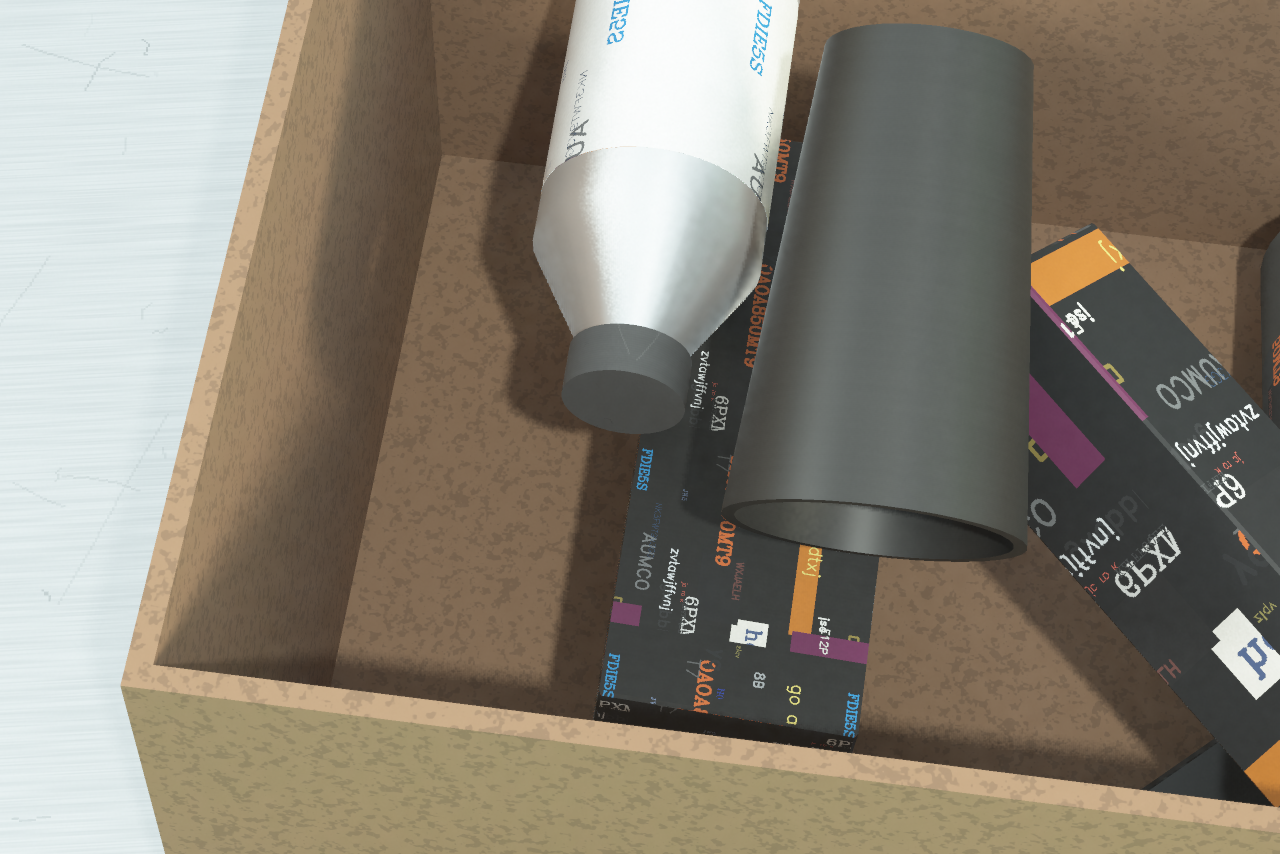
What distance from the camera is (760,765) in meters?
0.688

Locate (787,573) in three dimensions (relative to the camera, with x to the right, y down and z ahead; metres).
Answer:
(0.036, 0.036, 0.843)

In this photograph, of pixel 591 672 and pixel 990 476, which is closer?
pixel 990 476

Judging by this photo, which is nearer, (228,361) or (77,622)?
(228,361)

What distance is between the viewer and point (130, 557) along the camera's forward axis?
965 millimetres

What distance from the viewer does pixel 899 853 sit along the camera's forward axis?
2.339ft

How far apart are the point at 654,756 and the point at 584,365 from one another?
0.158 meters

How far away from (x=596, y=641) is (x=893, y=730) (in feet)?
0.277

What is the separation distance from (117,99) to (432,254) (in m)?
0.113

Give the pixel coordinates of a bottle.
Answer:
[659,191]

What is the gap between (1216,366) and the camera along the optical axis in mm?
820

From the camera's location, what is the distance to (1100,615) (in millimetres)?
954

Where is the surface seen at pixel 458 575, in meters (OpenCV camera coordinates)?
(-0.050, 0.041, 0.959)

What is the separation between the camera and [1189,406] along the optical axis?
0.805m

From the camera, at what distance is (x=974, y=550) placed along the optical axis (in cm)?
79.5

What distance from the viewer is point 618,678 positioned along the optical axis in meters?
0.824

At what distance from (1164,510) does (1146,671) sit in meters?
0.156
